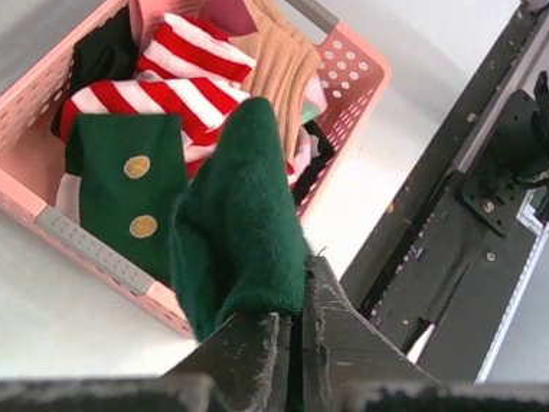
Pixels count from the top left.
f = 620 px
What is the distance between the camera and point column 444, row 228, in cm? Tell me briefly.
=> Depth: 61.2 cm.
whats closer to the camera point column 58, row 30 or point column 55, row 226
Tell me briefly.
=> Point column 55, row 226, it seems.
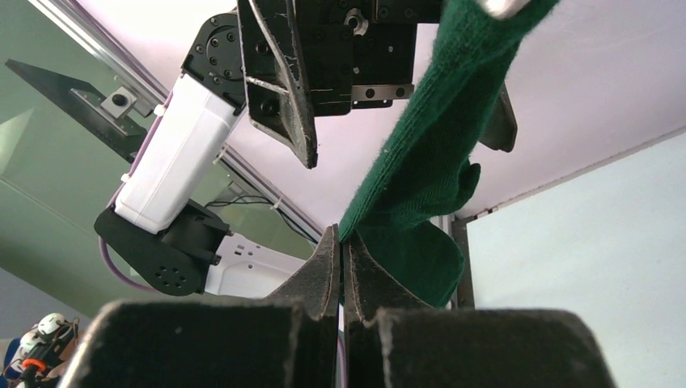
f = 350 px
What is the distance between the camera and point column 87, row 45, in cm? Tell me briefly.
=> Depth: 61.0 cm.
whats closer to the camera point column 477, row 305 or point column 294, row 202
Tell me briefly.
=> Point column 477, row 305, it seems.
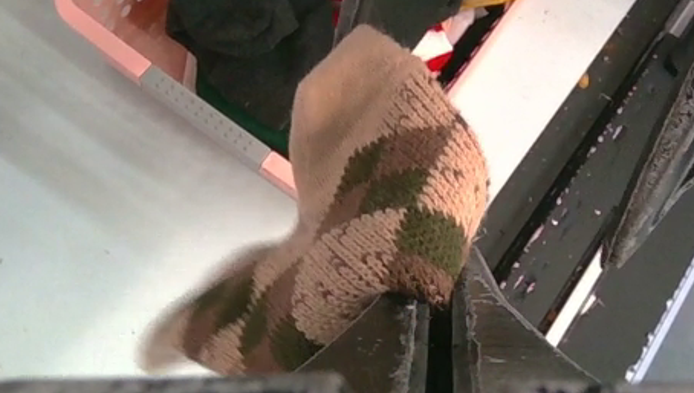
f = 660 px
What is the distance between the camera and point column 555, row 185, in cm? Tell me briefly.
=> Depth: 49.1 cm.
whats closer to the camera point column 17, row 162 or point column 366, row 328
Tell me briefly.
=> Point column 366, row 328, it seems.
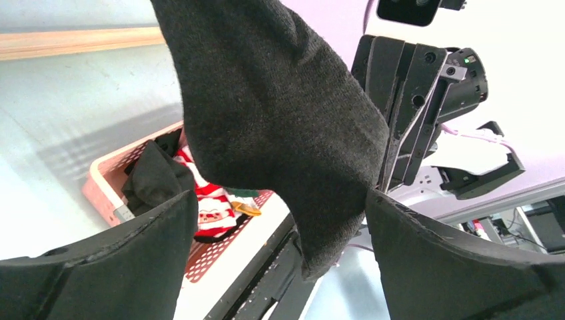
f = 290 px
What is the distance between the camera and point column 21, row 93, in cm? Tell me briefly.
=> Depth: 40.2 cm.
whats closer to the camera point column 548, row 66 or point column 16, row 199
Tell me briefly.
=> Point column 16, row 199, it seems.
